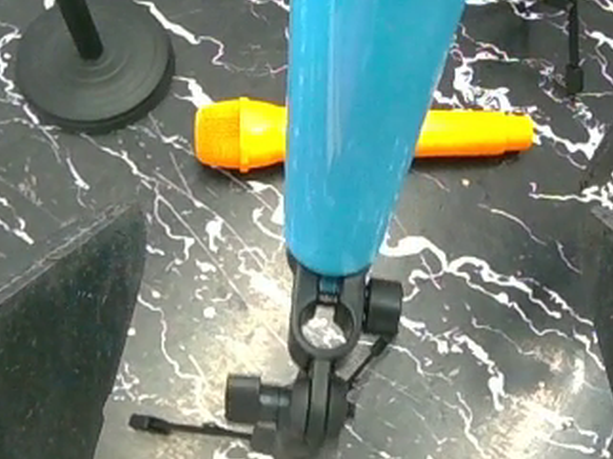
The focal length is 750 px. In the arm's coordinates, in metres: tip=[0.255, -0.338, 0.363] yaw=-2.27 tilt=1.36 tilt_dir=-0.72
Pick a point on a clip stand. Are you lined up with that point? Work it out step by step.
Clip stand: pixel (297, 418)
Going straight down, the gripper lands at: (327, 321)
Error right in the image ≈ -0.007 m
Error up in the image ≈ -0.027 m
Image right, in the arm's axes = (cos(yaw), sin(yaw)) = (cos(-2.27), sin(-2.27)) = (-0.644, -0.765)
Image up, in the arm's axes = (-sin(yaw), cos(yaw)) = (0.765, -0.644)
Move = error right × image right + error up × image up = -0.007 × (-0.644, -0.765) + (-0.027) × (0.765, -0.644) = (-0.016, 0.023) m
New position = tip + move = (0.255, -0.338) + (-0.016, 0.023) = (0.239, -0.315) m
Distance to move = √((-0.016)² + 0.023²) = 0.028 m
Lined up (within 0.02 m)? 0.028 ≥ 0.02, so no
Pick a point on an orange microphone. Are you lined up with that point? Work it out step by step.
Orange microphone: pixel (238, 132)
Going straight down, the gripper lands at: (327, 321)
Error right in the image ≈ -0.046 m
Error up in the image ≈ 0.171 m
Image right, in the arm's axes = (cos(yaw), sin(yaw)) = (cos(-2.27), sin(-2.27)) = (-0.644, -0.765)
Image up, in the arm's axes = (-sin(yaw), cos(yaw)) = (0.765, -0.644)
Move = error right × image right + error up × image up = -0.046 × (-0.644, -0.765) + 0.171 × (0.765, -0.644) = (0.160, -0.075) m
New position = tip + move = (0.255, -0.338) + (0.160, -0.075) = (0.415, -0.413) m
Distance to move = √(0.160² + (-0.075)²) = 0.177 m
Lined up (within 0.02 m)? 0.177 ≥ 0.02, so no
